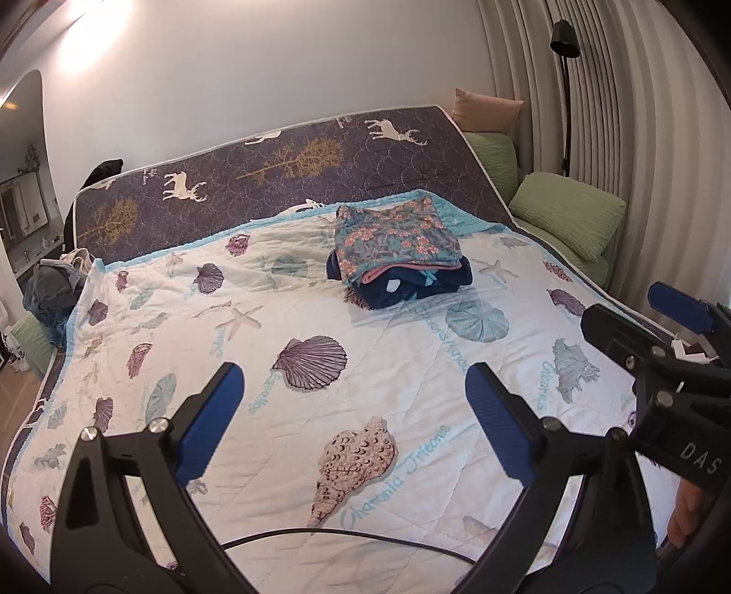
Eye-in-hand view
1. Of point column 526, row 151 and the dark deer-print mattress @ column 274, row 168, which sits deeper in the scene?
Point column 526, row 151 is the more distant one.
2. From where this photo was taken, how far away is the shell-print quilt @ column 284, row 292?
About 60.3 centimeters.
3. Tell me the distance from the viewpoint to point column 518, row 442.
It's about 6.7 centimeters away.
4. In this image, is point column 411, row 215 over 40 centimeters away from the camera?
yes
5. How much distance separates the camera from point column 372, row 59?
Somewhere near 102.4 centimeters.
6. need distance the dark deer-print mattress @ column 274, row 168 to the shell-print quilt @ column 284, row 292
Estimated: 66.0 centimeters.
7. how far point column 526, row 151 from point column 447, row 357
It's about 141.2 centimeters.
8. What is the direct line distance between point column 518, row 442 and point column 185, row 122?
Best guess: 150.9 centimeters.
